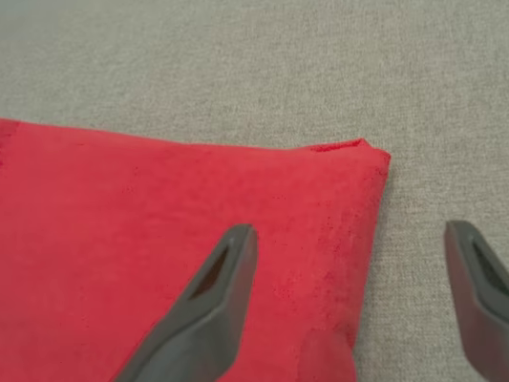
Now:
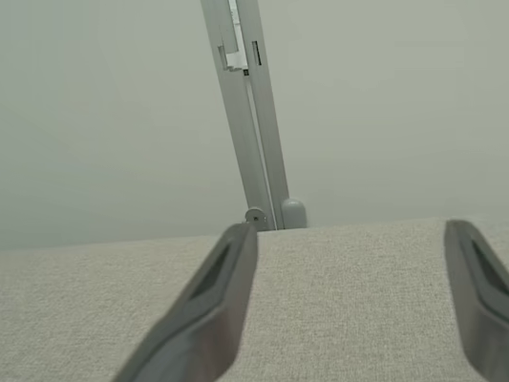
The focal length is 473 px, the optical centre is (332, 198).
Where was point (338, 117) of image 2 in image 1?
out of view
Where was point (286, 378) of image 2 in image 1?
[412, 28]
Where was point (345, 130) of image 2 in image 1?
out of view
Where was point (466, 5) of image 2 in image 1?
out of view
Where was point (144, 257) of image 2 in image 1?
out of view
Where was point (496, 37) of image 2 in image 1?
out of view
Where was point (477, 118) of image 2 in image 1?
out of view
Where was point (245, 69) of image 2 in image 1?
out of view
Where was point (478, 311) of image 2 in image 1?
on the gripper
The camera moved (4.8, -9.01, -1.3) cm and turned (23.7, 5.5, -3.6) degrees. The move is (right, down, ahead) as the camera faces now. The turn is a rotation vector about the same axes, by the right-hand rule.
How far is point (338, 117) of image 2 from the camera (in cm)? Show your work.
Same point in image 1: out of view, so can't triangulate
Depth by eye ≈ 74.0 cm
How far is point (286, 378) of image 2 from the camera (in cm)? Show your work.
Same point in image 1: (412, 28)
Lens distortion: small
Without the rotation = (412, 28) rotated by (-23.7, -5.5, 3.6) degrees = (366, 235)
Disparity in y = 235 − 378 = -143 px
Pixels from centre = 235 − 198 = 37 px
Depth = (focal length × move down − pixels from centre × move ahead) ÷ disparity = (473 × (-9.01) − 37 × (-1.3)) ÷ (-143) = (-4261.73 − (-48.1)) ÷ (-143) = -4213.63 ÷ (-143) = 29.5 cm
